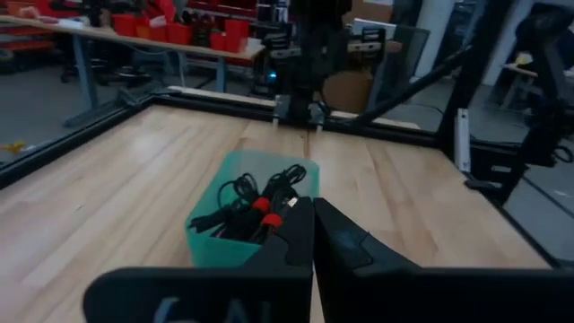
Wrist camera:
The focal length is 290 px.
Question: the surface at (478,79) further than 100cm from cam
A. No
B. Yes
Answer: A. No

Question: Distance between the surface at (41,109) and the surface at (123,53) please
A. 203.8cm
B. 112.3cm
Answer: B. 112.3cm

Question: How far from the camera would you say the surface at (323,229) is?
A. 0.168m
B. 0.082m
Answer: B. 0.082m

